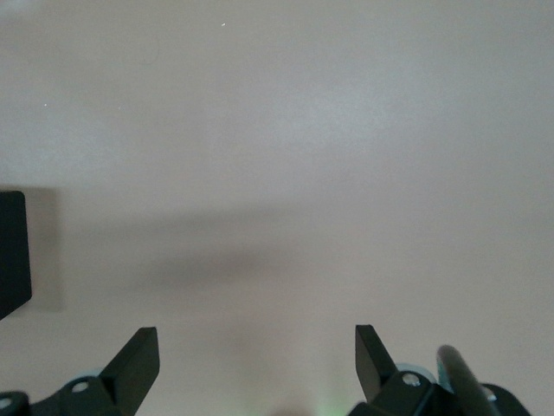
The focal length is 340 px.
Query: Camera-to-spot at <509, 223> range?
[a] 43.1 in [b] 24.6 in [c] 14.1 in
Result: [b] 24.6 in
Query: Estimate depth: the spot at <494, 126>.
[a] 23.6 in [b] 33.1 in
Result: [a] 23.6 in
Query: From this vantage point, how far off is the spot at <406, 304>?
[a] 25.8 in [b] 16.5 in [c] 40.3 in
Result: [a] 25.8 in
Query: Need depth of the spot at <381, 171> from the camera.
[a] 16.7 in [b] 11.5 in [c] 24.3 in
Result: [c] 24.3 in
